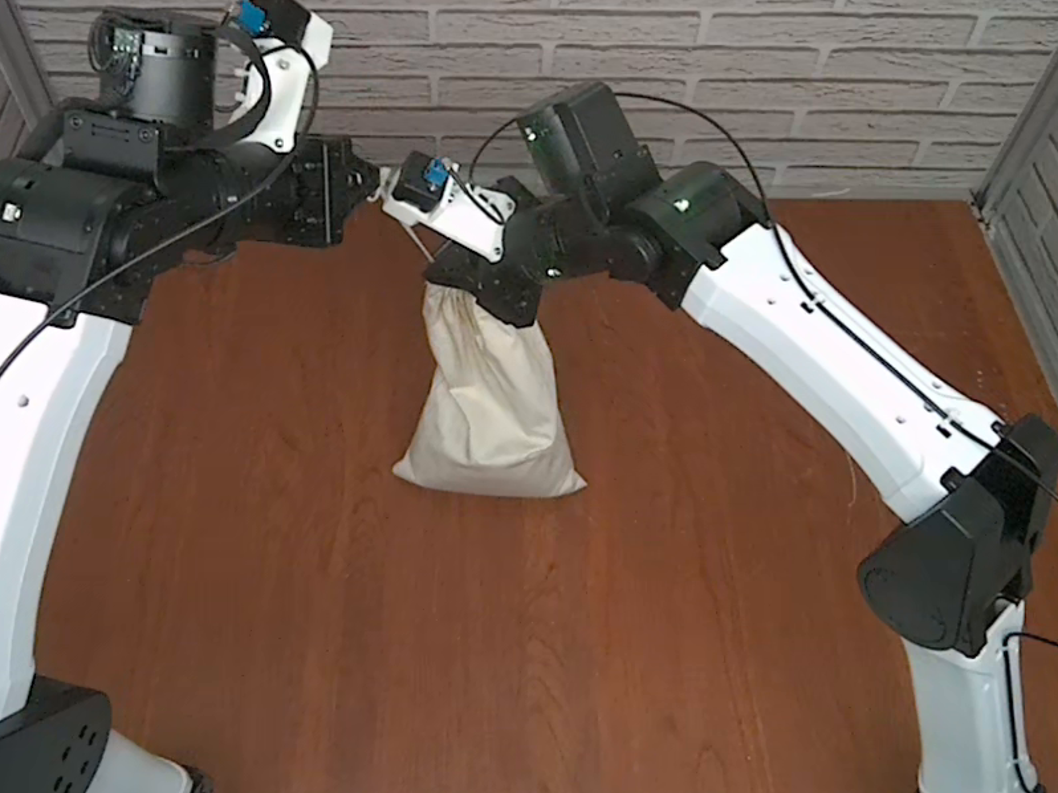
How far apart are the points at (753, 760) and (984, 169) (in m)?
0.810
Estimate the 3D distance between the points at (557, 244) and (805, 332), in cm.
19.1
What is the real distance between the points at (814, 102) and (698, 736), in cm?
73.1
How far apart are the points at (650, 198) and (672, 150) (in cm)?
66.2
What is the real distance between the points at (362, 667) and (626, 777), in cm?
24.5
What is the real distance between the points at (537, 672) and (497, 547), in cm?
12.2
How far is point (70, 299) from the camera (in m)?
0.407
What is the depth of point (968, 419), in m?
0.516
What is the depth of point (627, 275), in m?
0.595
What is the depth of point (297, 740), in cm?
82.2
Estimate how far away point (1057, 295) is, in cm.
114.3
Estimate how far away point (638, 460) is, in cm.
97.1
